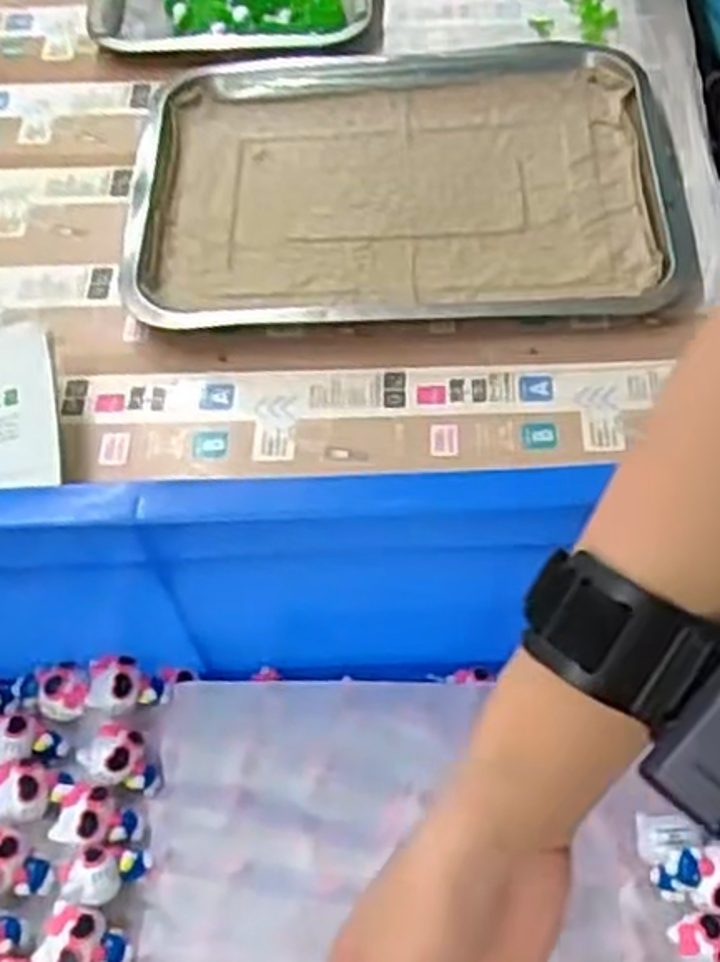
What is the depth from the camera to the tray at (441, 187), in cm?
74.4
